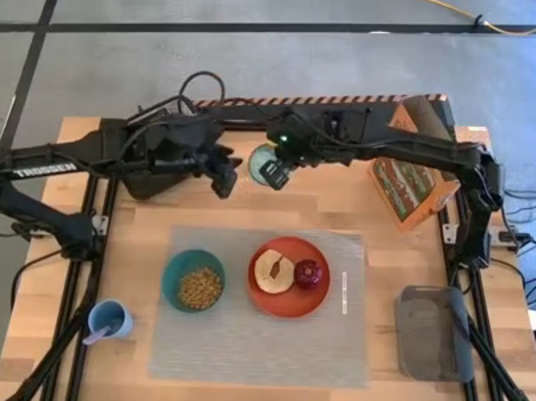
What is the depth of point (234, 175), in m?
0.731
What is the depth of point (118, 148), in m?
0.654
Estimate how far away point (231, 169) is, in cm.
73.8
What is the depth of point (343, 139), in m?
0.666
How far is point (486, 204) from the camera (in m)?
0.703
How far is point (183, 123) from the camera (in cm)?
65.7
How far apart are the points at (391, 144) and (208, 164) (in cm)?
31.8
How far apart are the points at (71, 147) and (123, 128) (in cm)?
8.4
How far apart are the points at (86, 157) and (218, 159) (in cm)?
21.9
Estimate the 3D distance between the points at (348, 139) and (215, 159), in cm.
24.3
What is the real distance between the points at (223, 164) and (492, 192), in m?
0.450
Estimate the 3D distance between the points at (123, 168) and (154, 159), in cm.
5.1
